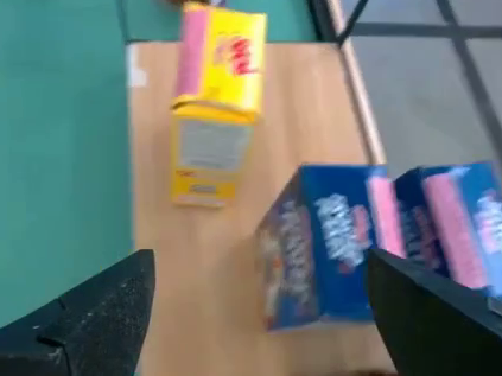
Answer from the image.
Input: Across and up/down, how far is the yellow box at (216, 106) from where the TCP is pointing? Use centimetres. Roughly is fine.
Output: left 2; up 4
